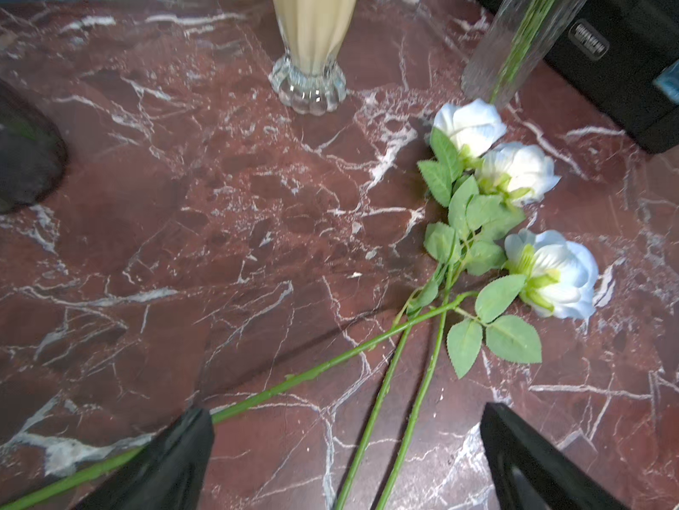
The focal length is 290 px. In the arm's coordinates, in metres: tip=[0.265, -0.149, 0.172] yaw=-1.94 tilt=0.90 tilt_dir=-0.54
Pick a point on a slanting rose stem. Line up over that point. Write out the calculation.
Slanting rose stem: at (102, 468)
Where the gripper would land: (305, 398)
Gap right in the image ≈ -0.140 m
Gap up in the image ≈ -0.041 m
Image right, in the arm's axes = (cos(yaw), sin(yaw)) = (cos(-1.94), sin(-1.94)) = (-0.361, -0.933)
Image up, in the arm's axes = (-sin(yaw), cos(yaw)) = (0.933, -0.361)
Move = gap right × image right + gap up × image up = -0.140 × (-0.361, -0.933) + (-0.041) × (0.933, -0.361) = (0.012, 0.145) m
Target = tip + move = (0.265, -0.149) + (0.012, 0.145) = (0.277, -0.004) m
Distance to move = √(0.012² + 0.145²) = 0.145 m
Lined up already (within 0.02 m)? 0.145 ≥ 0.02, so no
